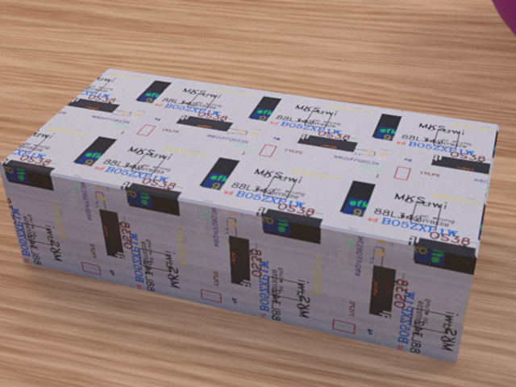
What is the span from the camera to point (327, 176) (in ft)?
0.891

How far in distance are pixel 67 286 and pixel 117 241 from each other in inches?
1.30

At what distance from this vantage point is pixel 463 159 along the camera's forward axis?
0.279 metres

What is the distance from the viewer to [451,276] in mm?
241

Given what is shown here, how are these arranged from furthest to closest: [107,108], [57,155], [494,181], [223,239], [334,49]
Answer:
[334,49]
[494,181]
[107,108]
[57,155]
[223,239]

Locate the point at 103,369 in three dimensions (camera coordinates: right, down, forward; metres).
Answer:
(-0.054, 0.062, 0.263)

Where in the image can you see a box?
[262,205]

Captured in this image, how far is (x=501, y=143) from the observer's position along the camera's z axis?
1.252ft

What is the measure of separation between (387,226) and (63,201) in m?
0.122

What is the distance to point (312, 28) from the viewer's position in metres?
0.507

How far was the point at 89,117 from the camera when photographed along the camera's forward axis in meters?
0.311

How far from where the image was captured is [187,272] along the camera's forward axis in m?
0.281

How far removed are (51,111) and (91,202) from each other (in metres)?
0.159

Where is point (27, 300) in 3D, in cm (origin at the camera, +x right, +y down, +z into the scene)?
(-9.0, 4.2, 29.3)

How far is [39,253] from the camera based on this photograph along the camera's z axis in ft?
0.997

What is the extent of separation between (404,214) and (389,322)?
39 millimetres

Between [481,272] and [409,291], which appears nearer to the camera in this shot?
[409,291]

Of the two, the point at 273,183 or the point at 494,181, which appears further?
the point at 494,181
